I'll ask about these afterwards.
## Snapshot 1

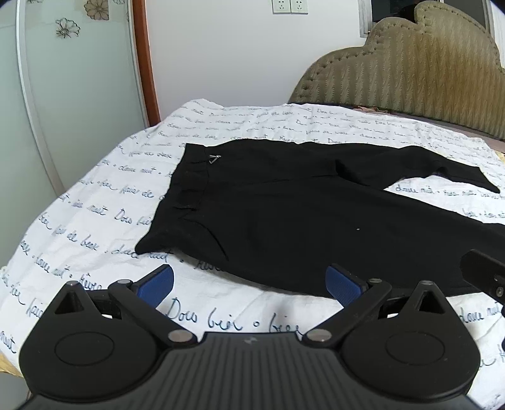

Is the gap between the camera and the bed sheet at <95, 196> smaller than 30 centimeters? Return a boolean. False
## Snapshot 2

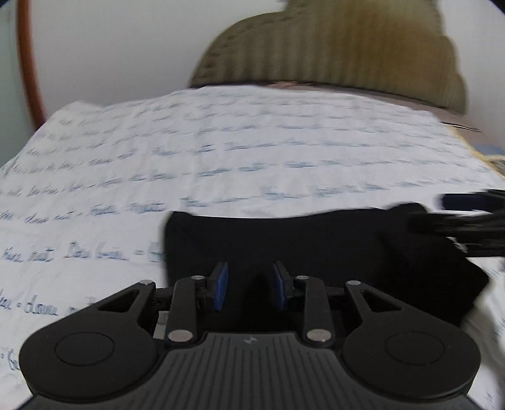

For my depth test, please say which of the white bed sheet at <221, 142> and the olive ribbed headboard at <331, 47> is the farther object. The olive ribbed headboard
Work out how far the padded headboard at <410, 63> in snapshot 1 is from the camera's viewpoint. 85.0 centimeters
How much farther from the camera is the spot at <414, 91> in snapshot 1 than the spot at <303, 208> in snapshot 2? 67.9 centimeters
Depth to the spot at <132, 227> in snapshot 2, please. 22.9 centimeters
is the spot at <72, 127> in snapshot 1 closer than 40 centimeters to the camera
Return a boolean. False
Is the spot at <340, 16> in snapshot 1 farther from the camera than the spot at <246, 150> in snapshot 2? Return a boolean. True
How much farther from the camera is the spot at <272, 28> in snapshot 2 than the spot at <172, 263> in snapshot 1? 50.7 centimeters
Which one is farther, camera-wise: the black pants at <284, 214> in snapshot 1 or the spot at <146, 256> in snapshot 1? The black pants at <284, 214> in snapshot 1
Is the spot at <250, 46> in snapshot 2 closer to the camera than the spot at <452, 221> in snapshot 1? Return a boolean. False
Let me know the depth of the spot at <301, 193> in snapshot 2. 27.8 centimeters
